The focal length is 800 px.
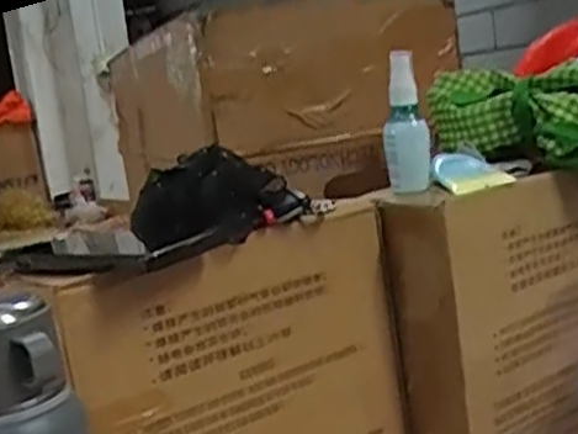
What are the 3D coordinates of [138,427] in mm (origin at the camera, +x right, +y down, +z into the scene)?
(-104, 145, 561)

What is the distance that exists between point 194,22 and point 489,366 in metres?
0.452

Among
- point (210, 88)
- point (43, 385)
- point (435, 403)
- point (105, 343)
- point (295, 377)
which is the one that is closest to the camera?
point (43, 385)

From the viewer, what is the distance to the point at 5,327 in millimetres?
439

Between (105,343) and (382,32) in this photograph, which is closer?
(105,343)

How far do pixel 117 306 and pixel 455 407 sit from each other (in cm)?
30.5

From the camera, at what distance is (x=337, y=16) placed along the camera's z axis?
32.54 inches

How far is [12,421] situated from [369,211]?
1.106 ft

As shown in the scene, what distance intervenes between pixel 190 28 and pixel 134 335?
387mm

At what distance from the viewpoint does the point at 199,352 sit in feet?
1.914

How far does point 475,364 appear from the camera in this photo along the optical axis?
2.147 feet

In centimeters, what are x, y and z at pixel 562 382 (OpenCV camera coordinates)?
(24.2, 14.7, 70.4)

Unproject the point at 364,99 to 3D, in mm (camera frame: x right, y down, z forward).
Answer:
(83, -130, 886)

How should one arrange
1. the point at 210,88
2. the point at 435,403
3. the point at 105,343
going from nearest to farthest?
1. the point at 105,343
2. the point at 435,403
3. the point at 210,88

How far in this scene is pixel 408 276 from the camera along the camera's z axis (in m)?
0.675

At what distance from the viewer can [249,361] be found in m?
0.606

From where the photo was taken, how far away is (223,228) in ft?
1.873

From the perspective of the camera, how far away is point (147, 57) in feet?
3.338

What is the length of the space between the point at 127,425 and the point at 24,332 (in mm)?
144

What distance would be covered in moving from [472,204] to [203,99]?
13.55 inches

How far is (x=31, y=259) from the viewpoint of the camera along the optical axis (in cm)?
59.4

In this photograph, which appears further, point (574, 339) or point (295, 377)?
point (574, 339)
